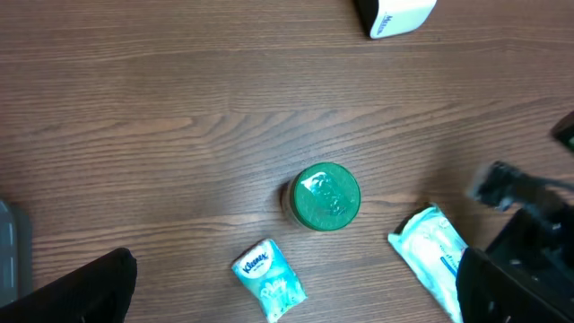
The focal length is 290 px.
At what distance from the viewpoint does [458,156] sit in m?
0.40

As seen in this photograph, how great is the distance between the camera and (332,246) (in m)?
0.35

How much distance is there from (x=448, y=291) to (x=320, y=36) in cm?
35.9

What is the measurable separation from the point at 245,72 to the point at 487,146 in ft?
1.15

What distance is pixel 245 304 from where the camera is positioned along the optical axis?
32.3cm

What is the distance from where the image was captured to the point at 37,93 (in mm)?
334

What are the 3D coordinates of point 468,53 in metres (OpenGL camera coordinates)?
(0.273, 0.164, -0.436)

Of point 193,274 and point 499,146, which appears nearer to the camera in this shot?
point 193,274

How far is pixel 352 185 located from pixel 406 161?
0.487 ft

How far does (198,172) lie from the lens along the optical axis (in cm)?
34.3

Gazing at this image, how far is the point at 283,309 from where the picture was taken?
0.30 meters

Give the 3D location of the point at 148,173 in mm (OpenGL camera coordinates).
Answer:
(-161, -13, -335)

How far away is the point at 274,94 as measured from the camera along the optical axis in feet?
1.24

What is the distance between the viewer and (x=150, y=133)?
1.129 ft

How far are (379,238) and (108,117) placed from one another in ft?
1.17

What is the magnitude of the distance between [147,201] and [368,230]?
26.3cm

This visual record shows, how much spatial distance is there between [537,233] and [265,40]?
0.37 metres

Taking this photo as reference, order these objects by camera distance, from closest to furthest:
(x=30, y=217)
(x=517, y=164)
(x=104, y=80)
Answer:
(x=30, y=217) < (x=104, y=80) < (x=517, y=164)

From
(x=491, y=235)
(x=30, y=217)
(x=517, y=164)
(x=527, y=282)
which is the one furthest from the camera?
(x=517, y=164)

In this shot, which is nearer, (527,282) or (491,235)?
(527,282)

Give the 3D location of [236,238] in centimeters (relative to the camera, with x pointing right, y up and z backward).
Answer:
(-5.9, -8.7, -33.5)

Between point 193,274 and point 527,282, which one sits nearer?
point 527,282

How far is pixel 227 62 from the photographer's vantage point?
376 mm
